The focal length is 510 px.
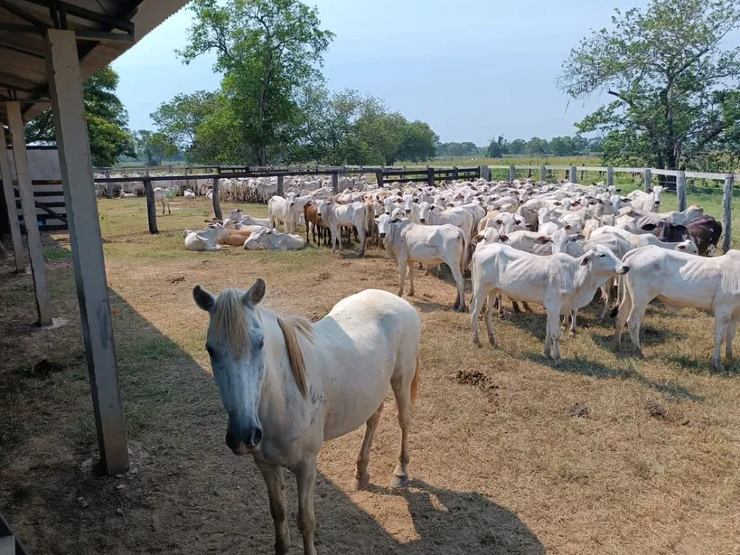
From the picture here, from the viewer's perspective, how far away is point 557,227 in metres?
10.9

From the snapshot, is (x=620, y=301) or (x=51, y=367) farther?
(x=620, y=301)

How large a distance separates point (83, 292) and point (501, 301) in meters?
7.07

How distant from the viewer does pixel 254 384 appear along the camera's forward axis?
2.71 meters

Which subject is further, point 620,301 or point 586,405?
point 620,301

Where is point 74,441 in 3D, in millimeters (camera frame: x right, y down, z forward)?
(-3087, 1714, 5270)

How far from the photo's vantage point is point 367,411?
13.0 ft

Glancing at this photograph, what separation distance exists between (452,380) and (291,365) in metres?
3.94

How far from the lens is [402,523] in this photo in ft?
13.8

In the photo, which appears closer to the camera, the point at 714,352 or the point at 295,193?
the point at 714,352

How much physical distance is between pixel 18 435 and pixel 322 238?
1320 centimetres

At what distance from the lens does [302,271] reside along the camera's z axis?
13139mm

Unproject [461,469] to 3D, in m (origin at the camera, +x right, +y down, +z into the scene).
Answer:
(0.89, 1.87, 4.96)

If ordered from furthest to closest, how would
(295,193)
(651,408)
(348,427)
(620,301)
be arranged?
1. (295,193)
2. (620,301)
3. (651,408)
4. (348,427)

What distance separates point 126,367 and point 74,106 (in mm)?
3918

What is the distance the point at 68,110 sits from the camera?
429cm

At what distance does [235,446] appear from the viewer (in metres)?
2.57

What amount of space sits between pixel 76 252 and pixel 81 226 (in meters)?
0.23

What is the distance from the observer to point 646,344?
7.97m

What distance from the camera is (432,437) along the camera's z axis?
18.1 feet

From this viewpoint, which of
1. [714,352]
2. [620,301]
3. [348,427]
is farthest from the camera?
[620,301]

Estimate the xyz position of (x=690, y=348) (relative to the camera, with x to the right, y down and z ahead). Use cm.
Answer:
(476, 105, 766)

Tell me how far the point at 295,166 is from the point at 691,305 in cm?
3931
